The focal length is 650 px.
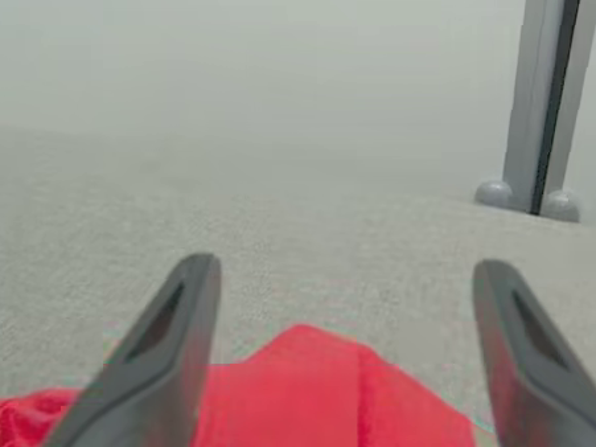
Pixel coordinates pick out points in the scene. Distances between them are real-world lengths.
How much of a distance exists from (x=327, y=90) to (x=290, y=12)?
0.299 ft

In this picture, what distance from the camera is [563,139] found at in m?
0.630

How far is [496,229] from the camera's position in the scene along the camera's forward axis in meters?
0.386

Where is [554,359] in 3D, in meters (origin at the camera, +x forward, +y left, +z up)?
(0.085, -0.035, -0.018)

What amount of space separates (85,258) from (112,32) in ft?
1.786

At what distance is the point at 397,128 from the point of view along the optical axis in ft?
2.326

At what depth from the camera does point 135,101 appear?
866mm

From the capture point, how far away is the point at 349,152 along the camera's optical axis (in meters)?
0.750

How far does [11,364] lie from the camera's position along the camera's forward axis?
0.288 m

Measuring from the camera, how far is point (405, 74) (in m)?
0.675

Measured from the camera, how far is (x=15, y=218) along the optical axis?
406mm

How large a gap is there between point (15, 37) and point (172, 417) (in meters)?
0.946

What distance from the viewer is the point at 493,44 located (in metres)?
0.619

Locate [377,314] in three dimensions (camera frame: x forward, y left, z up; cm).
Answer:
(30.4, -3.8, -4.3)

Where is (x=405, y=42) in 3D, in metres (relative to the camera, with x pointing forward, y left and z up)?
(0.658, -0.110, 0.186)
